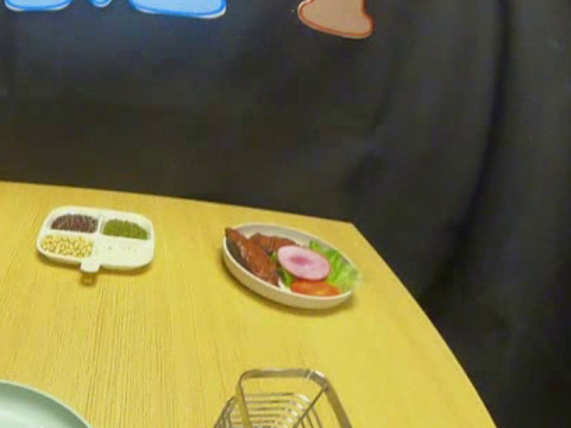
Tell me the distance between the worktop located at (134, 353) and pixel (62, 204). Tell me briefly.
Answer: Best guess: 40.1 centimeters.
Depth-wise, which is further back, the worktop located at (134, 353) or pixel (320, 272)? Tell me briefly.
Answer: I'd go with pixel (320, 272).
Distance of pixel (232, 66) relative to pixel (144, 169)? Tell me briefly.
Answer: Just about 26.9 centimeters.
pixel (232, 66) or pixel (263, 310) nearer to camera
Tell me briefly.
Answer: Pixel (263, 310) is closest.
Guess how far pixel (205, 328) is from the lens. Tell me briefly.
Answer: About 49.6 centimeters from the camera.
